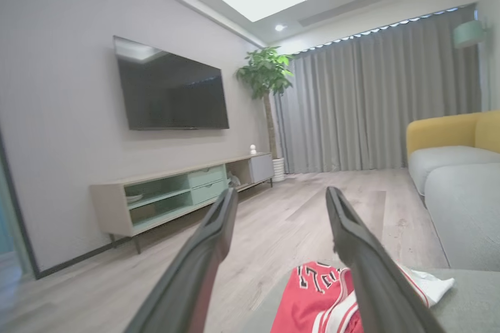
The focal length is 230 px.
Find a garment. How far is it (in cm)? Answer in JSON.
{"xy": [317, 300], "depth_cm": 30.9}
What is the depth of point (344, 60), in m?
3.474
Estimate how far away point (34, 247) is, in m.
1.317
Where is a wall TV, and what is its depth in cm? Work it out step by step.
Location: (169, 89)
Endpoints: (171, 53), (172, 129)
Span in the image = √((172 - 171)² + (129 - 53)²) = 76 px
Physical span ≈ 71.7 cm
Depth = focal length · physical span / span in the image = 230 · 71.7 / 76 = 217.0 cm
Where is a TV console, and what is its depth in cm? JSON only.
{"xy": [178, 189], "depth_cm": 196.8}
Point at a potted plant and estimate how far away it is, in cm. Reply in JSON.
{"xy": [265, 74], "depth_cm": 309.7}
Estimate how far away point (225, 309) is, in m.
0.927
